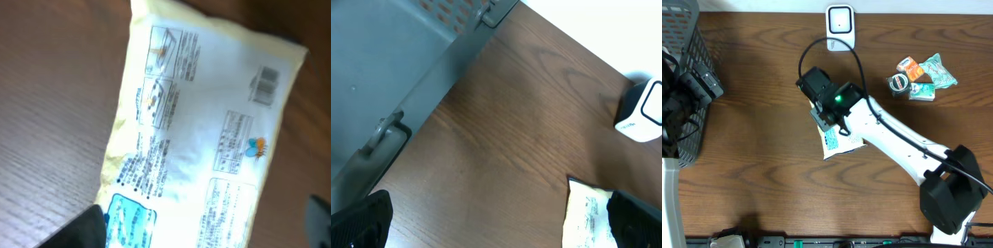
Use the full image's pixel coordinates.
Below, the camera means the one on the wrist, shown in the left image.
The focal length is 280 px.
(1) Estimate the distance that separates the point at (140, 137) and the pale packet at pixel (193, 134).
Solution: Approximately 3.7 centimetres.
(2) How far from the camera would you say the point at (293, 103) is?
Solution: Approximately 21.7 centimetres.
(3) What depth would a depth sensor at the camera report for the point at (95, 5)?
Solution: Approximately 20.0 centimetres.
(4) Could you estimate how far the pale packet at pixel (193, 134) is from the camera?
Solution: Approximately 19.3 centimetres.
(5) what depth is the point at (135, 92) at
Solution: Approximately 19.7 centimetres.
